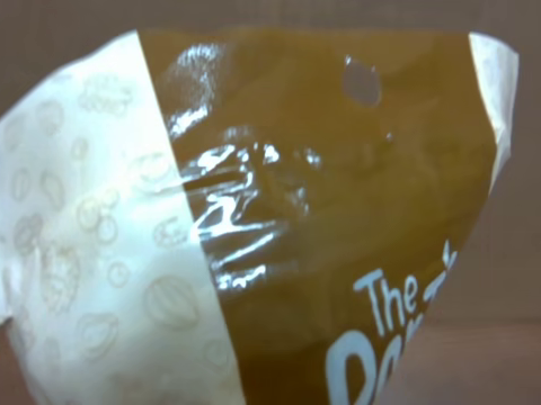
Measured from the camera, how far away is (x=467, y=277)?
1.400ft

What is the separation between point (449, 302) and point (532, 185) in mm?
196

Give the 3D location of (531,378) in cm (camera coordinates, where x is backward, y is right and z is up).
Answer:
(-48.3, 34.4, -23.2)

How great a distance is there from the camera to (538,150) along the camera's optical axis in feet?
1.009

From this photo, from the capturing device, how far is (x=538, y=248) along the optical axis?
1.275 ft

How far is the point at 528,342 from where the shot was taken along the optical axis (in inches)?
20.39

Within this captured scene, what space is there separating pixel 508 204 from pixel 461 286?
137 millimetres

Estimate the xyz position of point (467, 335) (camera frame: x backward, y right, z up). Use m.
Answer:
(-0.521, 0.279, -0.190)

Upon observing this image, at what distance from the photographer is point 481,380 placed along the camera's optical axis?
18.85 inches

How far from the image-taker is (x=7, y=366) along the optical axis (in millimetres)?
475

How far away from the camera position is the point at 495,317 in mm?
489

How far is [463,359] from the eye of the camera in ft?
1.637
